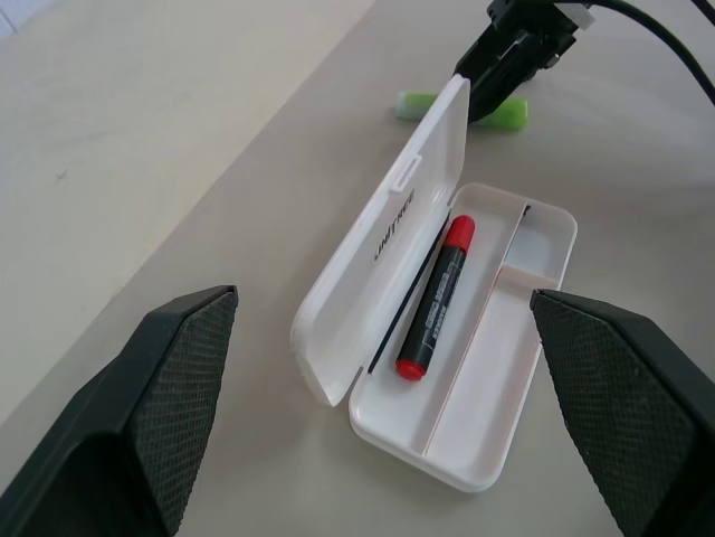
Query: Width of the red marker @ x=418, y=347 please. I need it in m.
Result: My estimate is 0.017 m.
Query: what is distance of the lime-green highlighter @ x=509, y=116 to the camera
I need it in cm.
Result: Looks like 36.6 cm.
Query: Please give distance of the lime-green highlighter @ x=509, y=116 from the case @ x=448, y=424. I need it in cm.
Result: My estimate is 25.8 cm.
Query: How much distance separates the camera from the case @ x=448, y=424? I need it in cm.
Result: About 24.7 cm.
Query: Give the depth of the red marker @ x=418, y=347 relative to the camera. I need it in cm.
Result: Maybe 26.0 cm.
